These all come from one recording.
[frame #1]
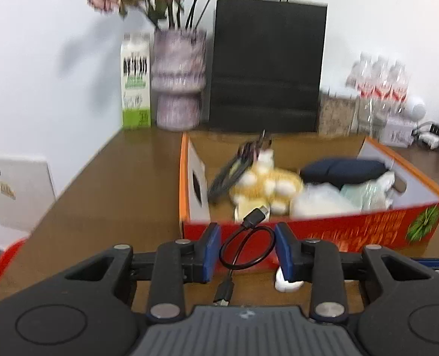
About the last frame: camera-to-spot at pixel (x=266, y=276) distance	0.274m
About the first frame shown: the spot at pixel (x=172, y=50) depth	0.568m
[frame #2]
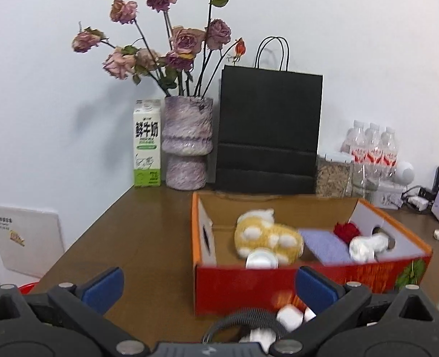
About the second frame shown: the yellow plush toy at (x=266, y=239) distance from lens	0.368m
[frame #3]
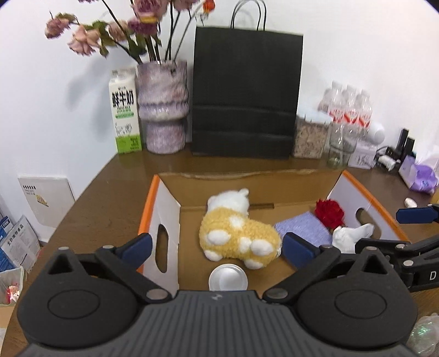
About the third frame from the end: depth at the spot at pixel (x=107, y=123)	0.781m
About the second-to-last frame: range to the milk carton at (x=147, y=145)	0.688m
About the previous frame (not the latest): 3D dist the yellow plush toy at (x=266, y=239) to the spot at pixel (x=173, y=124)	0.400m
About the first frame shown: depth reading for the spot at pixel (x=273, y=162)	0.432m
